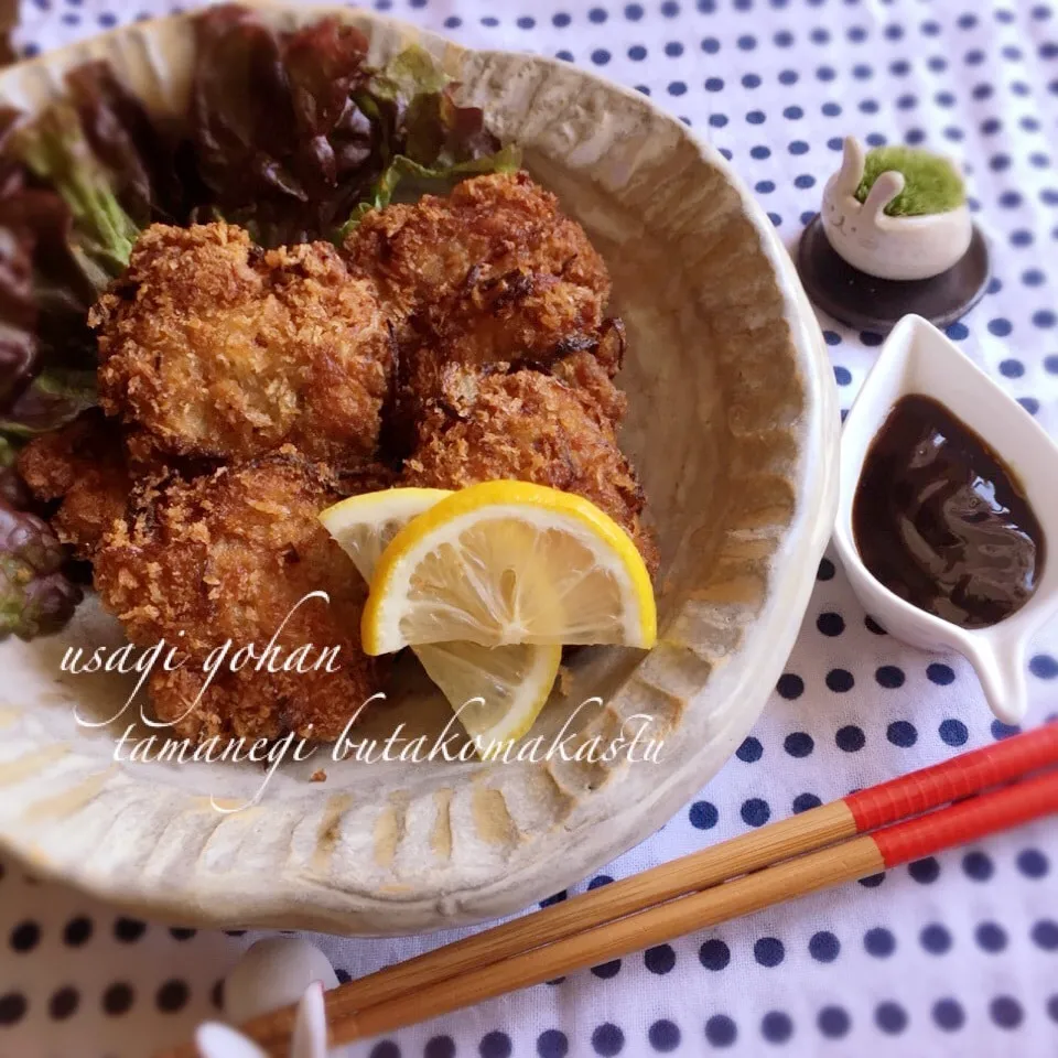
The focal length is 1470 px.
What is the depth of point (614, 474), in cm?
31.2
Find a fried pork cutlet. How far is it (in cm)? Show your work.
Pixel: (241, 348)
Opposite edges: (89, 320), (389, 377)
Size in pixels = √((389 - 89)² + (377 - 320)²) = 305 px
Physical size ≈ 6.7 cm
Depth = focal length · physical size / size in pixels = 1470 · 6.7 / 305 = 32.3 cm
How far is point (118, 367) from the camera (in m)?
0.321
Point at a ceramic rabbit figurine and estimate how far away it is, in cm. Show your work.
Pixel: (885, 230)
Opposite edges: (823, 189), (954, 262)
Size in pixels = √((954 - 823)² + (262 - 189)²) = 150 px
Physical size ≈ 3.7 cm
Depth = focal length · physical size / size in pixels = 1470 · 3.7 / 150 = 36.3 cm
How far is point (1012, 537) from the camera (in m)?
0.328
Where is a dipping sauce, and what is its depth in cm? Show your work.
Pixel: (945, 518)
Opposite edges: (889, 412), (1000, 619)
Size in pixels = √((1000 - 889)² + (619 - 412)²) = 235 px
Physical size ≈ 5.3 cm
Depth = focal length · physical size / size in pixels = 1470 · 5.3 / 235 = 33.2 cm
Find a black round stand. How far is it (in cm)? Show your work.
Pixel: (889, 294)
Opposite edges: (801, 279), (982, 292)
Size in pixels = √((982 - 801)² + (292 - 279)²) = 181 px
Physical size ≈ 4.6 cm
Depth = focal length · physical size / size in pixels = 1470 · 4.6 / 181 = 37.4 cm
